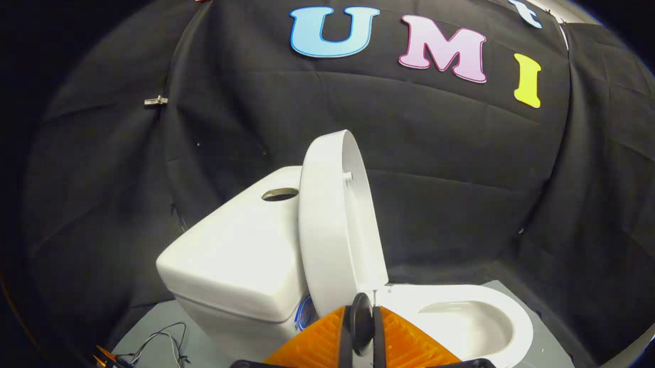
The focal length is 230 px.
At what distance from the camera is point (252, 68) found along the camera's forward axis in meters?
0.740

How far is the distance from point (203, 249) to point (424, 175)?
0.796 meters

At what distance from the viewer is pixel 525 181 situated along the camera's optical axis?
30.35 inches

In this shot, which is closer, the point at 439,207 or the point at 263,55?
the point at 263,55

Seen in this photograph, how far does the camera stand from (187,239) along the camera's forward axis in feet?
0.641

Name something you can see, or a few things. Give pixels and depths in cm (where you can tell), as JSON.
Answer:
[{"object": "small dark knob", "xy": [361, 319]}, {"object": "lid", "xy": [333, 228]}, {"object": "tank", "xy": [237, 257], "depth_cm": 16.9}, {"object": "bowl", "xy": [471, 320]}]

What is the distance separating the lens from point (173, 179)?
91.0 cm

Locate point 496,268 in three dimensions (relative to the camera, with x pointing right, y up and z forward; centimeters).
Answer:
(90.7, -50.4, 93.3)

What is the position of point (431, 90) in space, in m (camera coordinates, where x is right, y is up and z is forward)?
(0.345, 0.396, 0.708)

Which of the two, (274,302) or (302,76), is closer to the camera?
(274,302)

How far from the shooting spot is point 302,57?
71.5cm

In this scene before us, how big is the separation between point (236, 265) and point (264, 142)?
29.25 inches

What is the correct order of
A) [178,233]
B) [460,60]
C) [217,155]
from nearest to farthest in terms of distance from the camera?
[460,60] → [217,155] → [178,233]

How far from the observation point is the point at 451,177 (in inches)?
31.66

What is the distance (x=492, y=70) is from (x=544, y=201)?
0.763 metres

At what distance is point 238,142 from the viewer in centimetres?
85.8

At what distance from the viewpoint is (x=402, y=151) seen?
0.791 metres

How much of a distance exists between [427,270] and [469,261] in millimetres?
239
